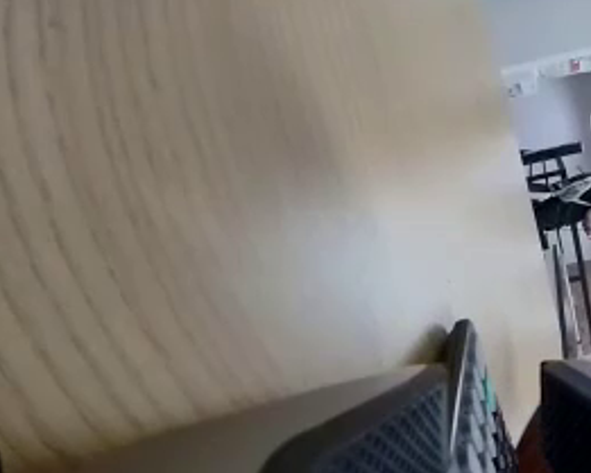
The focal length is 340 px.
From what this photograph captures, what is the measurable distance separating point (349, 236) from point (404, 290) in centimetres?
4.4

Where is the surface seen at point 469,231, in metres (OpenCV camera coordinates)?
(0.131, -0.002, 0.244)

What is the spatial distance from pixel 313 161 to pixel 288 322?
0.050 meters

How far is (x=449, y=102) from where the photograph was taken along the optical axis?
251mm

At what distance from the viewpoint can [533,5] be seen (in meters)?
0.815

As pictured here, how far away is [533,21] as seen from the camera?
842 millimetres

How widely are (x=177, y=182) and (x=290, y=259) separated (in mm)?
36

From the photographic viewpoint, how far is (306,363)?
0.316ft

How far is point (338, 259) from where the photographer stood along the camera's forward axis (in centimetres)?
11.7

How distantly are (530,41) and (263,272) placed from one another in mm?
1304

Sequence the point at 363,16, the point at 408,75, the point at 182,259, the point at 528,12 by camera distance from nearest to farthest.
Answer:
1. the point at 182,259
2. the point at 363,16
3. the point at 408,75
4. the point at 528,12

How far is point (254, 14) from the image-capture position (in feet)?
0.318

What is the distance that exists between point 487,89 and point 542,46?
811 millimetres

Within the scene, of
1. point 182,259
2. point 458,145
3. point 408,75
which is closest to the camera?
point 182,259

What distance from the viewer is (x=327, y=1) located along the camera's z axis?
0.414ft

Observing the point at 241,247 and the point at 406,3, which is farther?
the point at 406,3

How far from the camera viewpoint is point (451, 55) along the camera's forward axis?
28.1 centimetres

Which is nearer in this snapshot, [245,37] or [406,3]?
[245,37]

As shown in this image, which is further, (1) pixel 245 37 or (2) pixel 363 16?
(2) pixel 363 16

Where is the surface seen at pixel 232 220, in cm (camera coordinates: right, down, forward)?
(-1.5, -0.4, 8.7)

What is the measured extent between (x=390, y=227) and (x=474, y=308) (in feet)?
0.398

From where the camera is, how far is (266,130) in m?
0.099

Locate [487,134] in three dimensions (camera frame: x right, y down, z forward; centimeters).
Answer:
(23.0, -13.1, 37.1)
